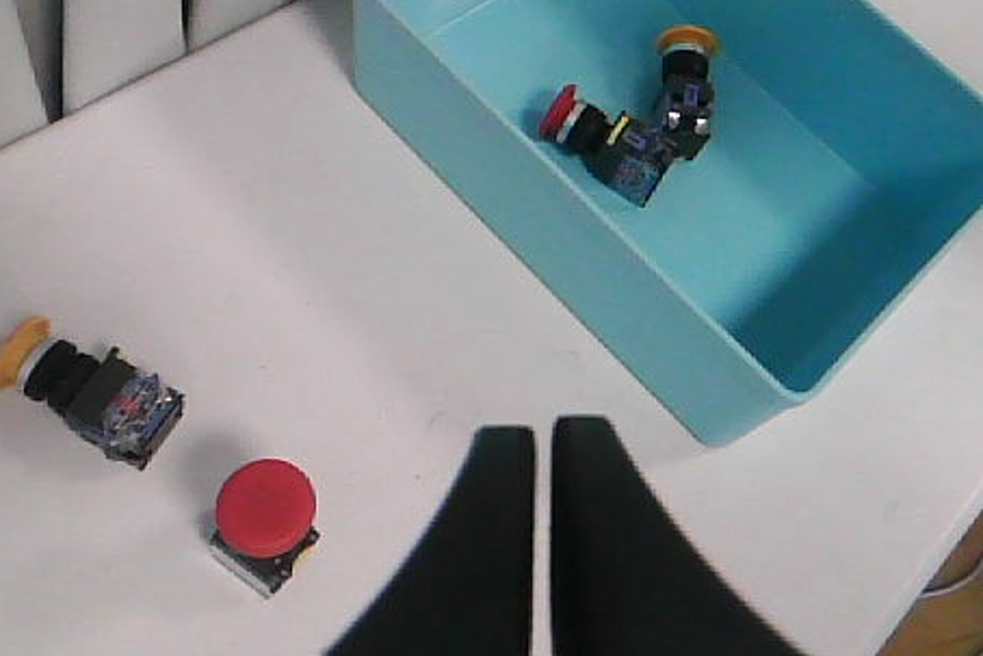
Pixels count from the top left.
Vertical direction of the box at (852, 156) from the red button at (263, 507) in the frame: up
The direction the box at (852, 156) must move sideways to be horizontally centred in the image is left.
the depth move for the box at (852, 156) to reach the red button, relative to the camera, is closer
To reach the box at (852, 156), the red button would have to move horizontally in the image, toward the right.
